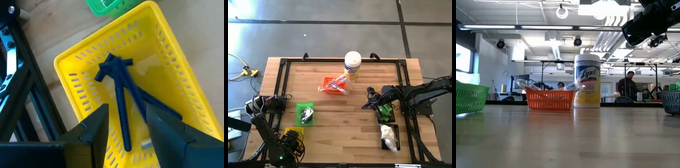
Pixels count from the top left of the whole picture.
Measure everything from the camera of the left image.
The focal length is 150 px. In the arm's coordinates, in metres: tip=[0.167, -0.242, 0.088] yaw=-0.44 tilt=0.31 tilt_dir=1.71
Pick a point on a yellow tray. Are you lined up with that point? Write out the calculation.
Yellow tray: pixel (168, 56)
Spot straight below the gripper: (131, 97)
Gap right in the image ≈ 0.038 m
Gap up in the image ≈ 0.044 m
Image right, in the arm's axes = (cos(yaw), sin(yaw)) = (cos(-0.44), sin(-0.44)) = (0.905, -0.426)
Image up, in the arm's axes = (-sin(yaw), cos(yaw)) = (0.426, 0.905)
Move = gap right * image right + gap up * image up = 0.038 * (0.905, -0.426) + 0.044 * (0.426, 0.905) = (0.053, 0.024) m
Target = tip + move = (0.167, -0.242) + (0.053, 0.024) = (0.220, -0.218) m
Distance to move = sqrt(0.053^2 + 0.024^2) = 0.058 m
Lined up (within 0.02 m)? 0.058 >= 0.02, so no
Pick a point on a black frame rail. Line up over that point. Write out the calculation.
Black frame rail: pixel (14, 89)
Spot straight below the gripper: (131, 97)
Gap right in the image ≈ -0.140 m
Gap up in the image ≈ 0.009 m
Image right, in the arm's axes = (cos(yaw), sin(yaw)) = (cos(-0.44), sin(-0.44)) = (0.905, -0.426)
Image up, in the arm's axes = (-sin(yaw), cos(yaw)) = (0.426, 0.905)
Move = gap right * image right + gap up * image up = -0.140 * (0.905, -0.426) + 0.009 * (0.426, 0.905) = (-0.123, 0.068) m
Target = tip + move = (0.167, -0.242) + (-0.123, 0.068) = (0.044, -0.174) m
Distance to move = sqrt((-0.123)^2 + 0.068^2) = 0.141 m
Lined up to begin with (within 0.02 m)? 0.141 >= 0.02, so no
